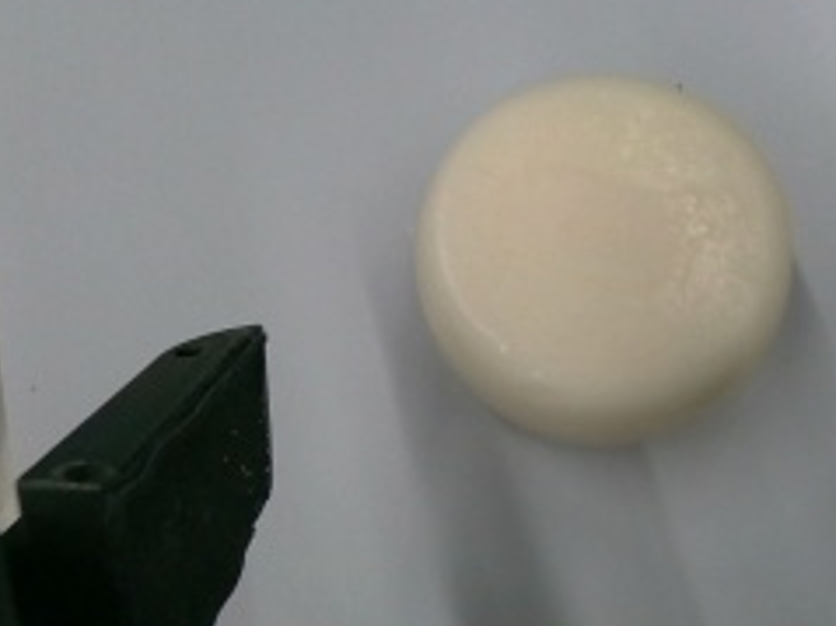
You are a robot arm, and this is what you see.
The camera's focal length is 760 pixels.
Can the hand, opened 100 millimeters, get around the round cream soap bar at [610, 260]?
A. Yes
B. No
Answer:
A
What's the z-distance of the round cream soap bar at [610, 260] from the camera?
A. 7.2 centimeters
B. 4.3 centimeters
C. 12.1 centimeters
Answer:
C
